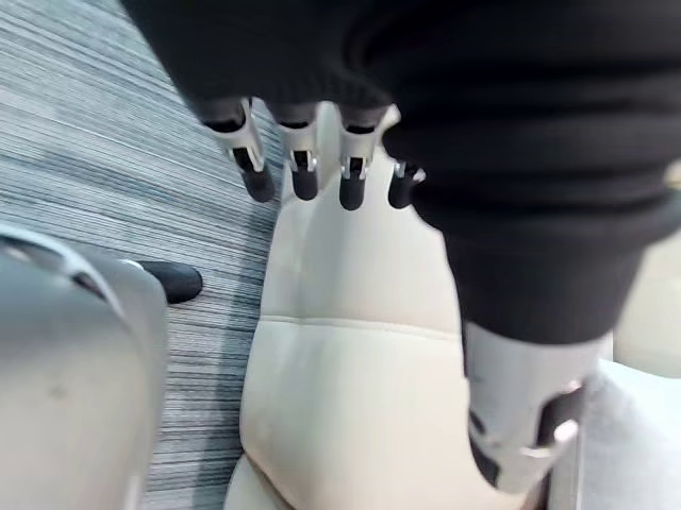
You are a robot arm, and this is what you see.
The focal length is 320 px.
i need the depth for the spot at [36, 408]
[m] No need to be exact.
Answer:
0.11
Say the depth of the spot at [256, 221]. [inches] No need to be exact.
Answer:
24
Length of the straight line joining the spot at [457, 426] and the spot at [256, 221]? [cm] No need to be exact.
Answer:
47
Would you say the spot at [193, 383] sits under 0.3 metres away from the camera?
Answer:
nope
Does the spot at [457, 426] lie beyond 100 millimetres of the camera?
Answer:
yep
